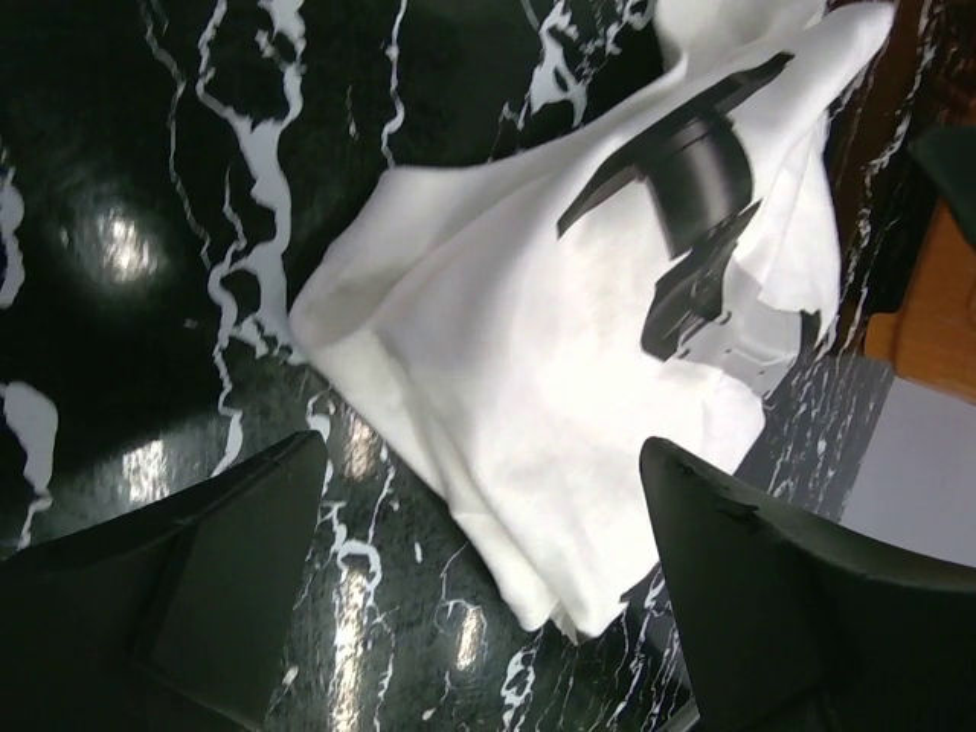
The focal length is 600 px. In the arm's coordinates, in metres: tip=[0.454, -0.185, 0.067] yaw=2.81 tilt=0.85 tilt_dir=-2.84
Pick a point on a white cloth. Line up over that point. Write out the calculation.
White cloth: pixel (476, 331)
Where the gripper would land: (391, 395)
Error right in the image ~ 0.017 m
Error up in the image ~ 0.022 m
Image right, in the arm's axes = (cos(yaw), sin(yaw)) = (cos(2.81), sin(2.81)) = (-0.946, 0.326)
Image up, in the arm's axes = (-sin(yaw), cos(yaw)) = (-0.326, -0.946)
Move = error right * image right + error up * image up = 0.017 * (-0.946, 0.326) + 0.022 * (-0.326, -0.946) = (-0.023, -0.015) m
Goal = tip + move = (0.454, -0.185) + (-0.023, -0.015) = (0.431, -0.200) m
Distance to move = sqrt((-0.023)**2 + (-0.015)**2) = 0.027 m
Already lined up (within 0.02 m)? 0.027 >= 0.02, so no
